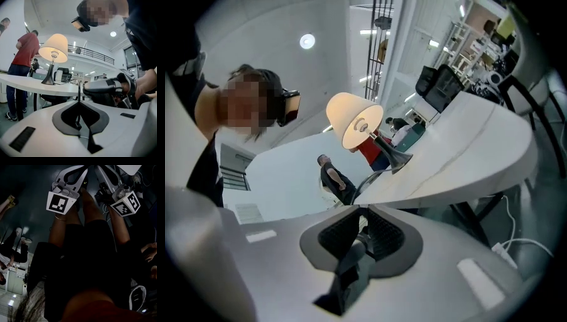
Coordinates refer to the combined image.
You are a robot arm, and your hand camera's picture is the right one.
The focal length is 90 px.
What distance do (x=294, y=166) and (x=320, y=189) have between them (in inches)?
37.19

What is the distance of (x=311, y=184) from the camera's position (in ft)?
6.79

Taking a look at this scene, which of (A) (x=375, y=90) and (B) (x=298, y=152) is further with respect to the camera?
(A) (x=375, y=90)

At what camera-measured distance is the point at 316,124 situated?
5.32 metres

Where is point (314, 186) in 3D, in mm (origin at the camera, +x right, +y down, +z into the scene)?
(-1154, 637, 2064)

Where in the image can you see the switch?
[352,252]

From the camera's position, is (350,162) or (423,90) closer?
(423,90)

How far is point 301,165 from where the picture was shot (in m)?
2.19

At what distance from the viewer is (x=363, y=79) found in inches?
171.36

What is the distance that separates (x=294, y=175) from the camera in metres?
2.08

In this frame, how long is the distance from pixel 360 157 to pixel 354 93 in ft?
15.27

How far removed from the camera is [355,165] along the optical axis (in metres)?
2.39

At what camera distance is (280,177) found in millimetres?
1997

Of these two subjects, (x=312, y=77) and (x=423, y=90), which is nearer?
(x=423, y=90)

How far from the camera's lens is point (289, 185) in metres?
1.97

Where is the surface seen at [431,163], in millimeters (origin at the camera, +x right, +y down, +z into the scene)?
(99, 5, 122)

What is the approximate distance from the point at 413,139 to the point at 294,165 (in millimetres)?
2675

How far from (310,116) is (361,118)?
5.90 m
